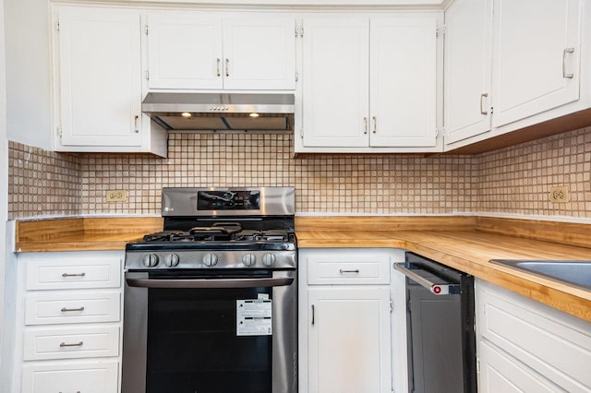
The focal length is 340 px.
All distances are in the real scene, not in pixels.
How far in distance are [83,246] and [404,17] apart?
2.02 meters

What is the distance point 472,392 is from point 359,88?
1.49 meters

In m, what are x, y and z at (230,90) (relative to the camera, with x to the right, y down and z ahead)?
(-0.36, -0.58, 1.87)

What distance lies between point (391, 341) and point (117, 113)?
185 cm

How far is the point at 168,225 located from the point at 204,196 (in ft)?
0.94

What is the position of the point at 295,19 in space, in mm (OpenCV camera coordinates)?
(3, -981, 1883)

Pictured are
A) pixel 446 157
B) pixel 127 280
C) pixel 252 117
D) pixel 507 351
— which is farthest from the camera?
pixel 446 157

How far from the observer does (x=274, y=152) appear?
2.19 m

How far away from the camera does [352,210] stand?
86.0 inches

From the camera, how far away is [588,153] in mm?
1378

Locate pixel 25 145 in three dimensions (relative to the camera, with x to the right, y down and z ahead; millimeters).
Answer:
(-1308, -248, 1643)

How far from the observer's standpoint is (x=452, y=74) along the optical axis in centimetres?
181

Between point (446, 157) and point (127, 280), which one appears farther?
point (446, 157)

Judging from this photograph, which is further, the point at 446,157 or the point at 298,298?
the point at 446,157

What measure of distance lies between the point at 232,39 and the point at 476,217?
1841 millimetres

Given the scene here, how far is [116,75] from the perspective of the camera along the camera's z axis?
1846mm

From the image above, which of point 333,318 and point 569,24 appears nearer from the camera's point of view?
point 569,24

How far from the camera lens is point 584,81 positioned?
1.04 m

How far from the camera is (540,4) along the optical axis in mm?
1195

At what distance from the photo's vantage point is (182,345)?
5.01 ft

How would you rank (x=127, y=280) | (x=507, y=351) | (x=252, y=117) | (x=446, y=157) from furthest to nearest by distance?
(x=446, y=157) → (x=252, y=117) → (x=127, y=280) → (x=507, y=351)

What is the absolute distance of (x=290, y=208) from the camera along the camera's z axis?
2.10 metres

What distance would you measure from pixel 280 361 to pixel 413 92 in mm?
1559
